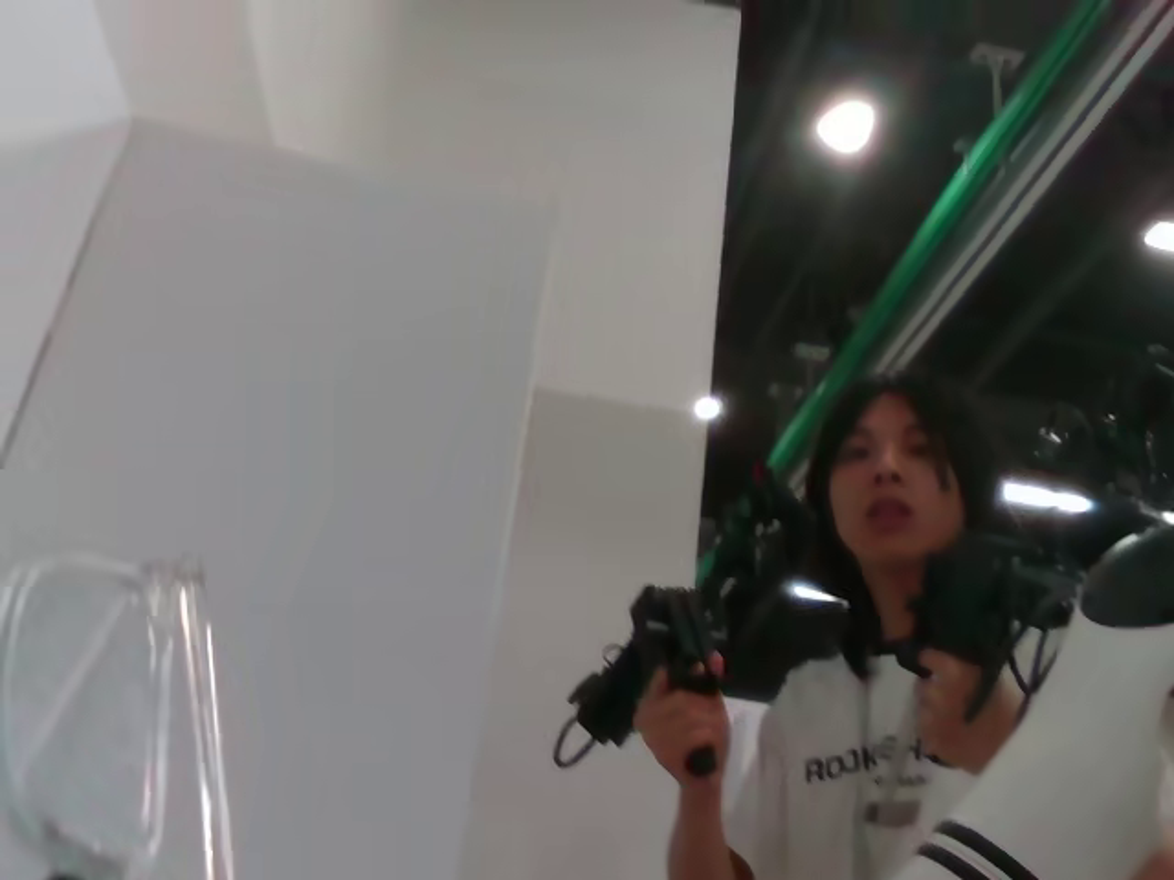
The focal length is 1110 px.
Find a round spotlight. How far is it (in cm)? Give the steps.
Position in the image: (846, 127)
Endpoints: (831, 149), (862, 102)
Apparent span = √((862 - 831)² + (149 - 102)²) = 56 px
True span ≈ 18.0 cm
Depth = focal length · true span / apparent span = 1110 · 18.0 / 56 = 356.8 cm
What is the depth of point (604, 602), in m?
1.966
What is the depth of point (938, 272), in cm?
330.5
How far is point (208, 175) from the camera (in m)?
1.010
